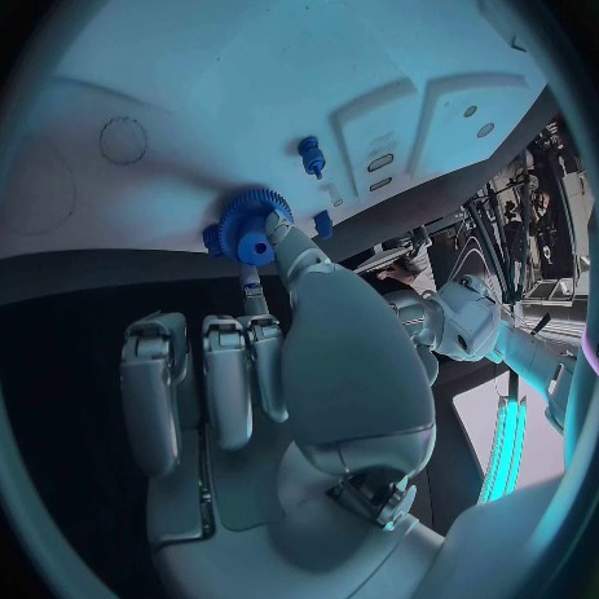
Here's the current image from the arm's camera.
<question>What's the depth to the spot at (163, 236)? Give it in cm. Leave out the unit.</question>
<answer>11.2</answer>
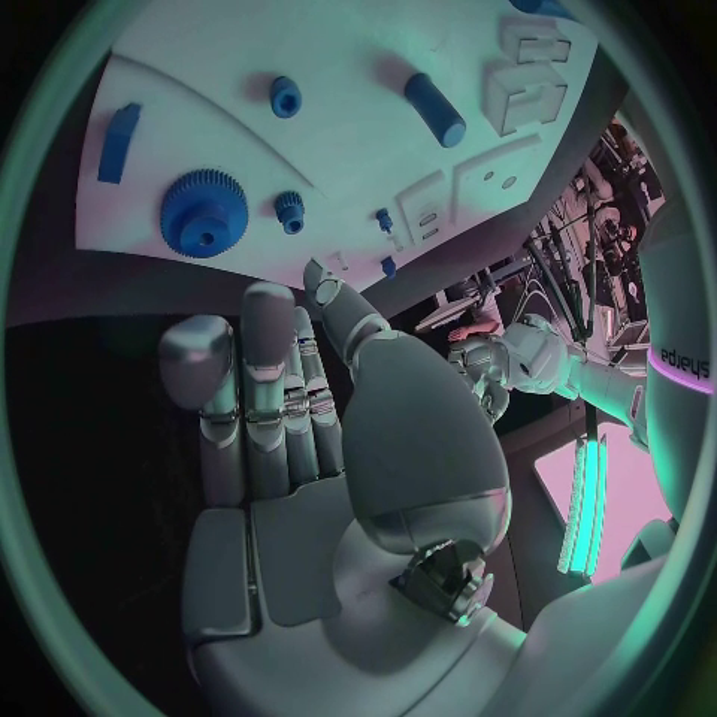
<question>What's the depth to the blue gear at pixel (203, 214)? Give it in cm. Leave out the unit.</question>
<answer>8.7</answer>
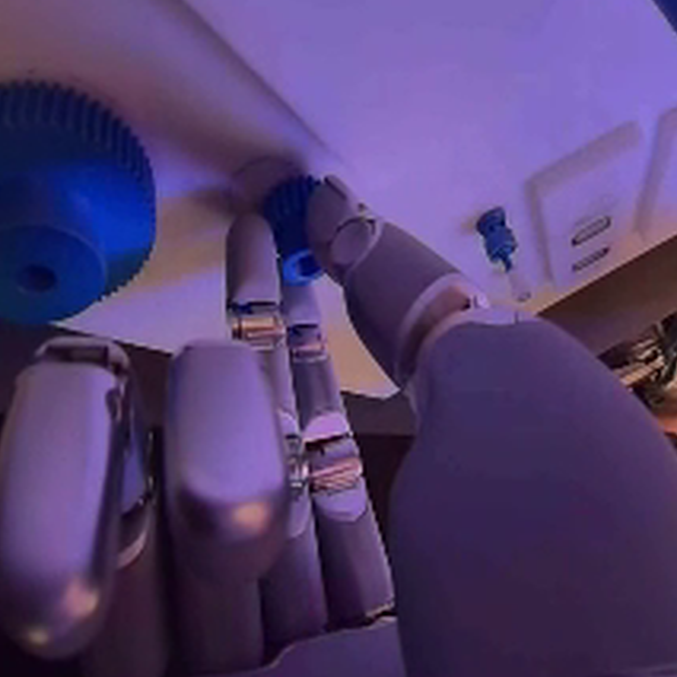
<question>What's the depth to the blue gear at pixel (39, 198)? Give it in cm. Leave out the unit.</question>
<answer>8.0</answer>
